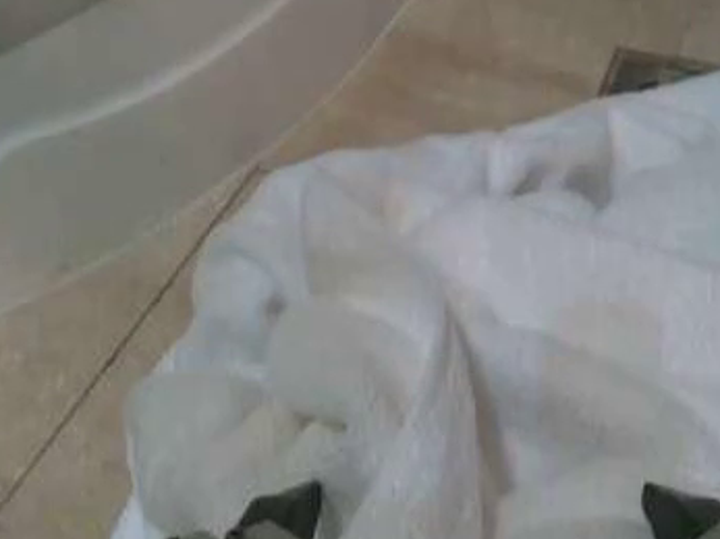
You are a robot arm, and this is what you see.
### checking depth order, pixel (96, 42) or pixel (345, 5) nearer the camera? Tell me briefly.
Looks like pixel (96, 42).

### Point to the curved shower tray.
(90, 40)

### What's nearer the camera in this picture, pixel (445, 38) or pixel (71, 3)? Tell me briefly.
Pixel (71, 3), by the look of it.

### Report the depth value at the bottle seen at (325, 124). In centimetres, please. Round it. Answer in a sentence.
There isn't a bottle in this view.

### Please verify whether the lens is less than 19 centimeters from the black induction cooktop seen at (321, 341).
The camera can't see the black induction cooktop from here.

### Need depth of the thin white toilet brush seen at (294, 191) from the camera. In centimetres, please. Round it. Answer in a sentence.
I can't tell, because I don't see any thin white toilet brush.

